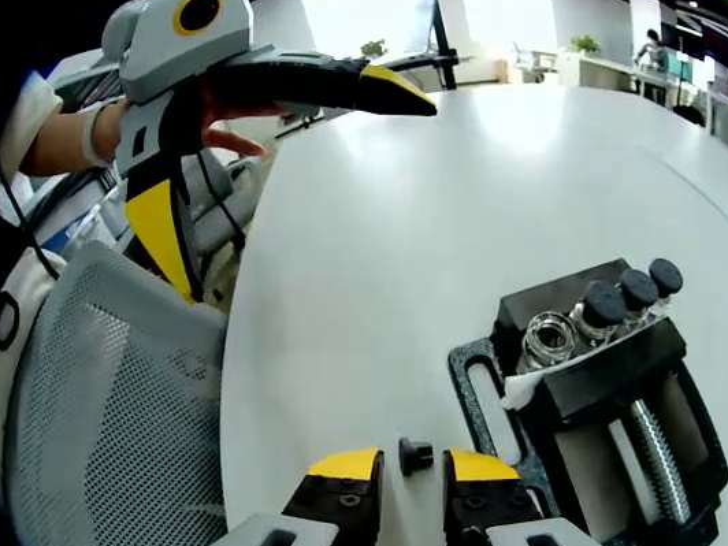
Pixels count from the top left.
**Question:** Can you see whether the point at (433, 196) or the point at (305, 412) is farther from the camera?
**Answer:** the point at (433, 196)

**Question:** Depth to the table at (367, 252), please. Give it in cm.
**Answer:** 23.6 cm

**Question:** At what distance from the camera does the point at (595, 389) appear? Give it in cm.
**Answer:** 7.5 cm

**Question:** Kindly provide the distance between the point at (433, 196) and the point at (595, 389). Give it in cm.
**Answer:** 22.6 cm

**Question:** Work out how far the point at (311, 390) is from the camera's viewpoint. Give it in cm.
**Answer:** 16.4 cm

**Question:** Work out how far the table at (367, 252) is from the point at (330, 382). Give it in cm.
**Answer:** 11.1 cm

**Question:** I'd like the distance from the camera to the point at (330, 382). Give it in cm.
**Answer:** 16.4 cm

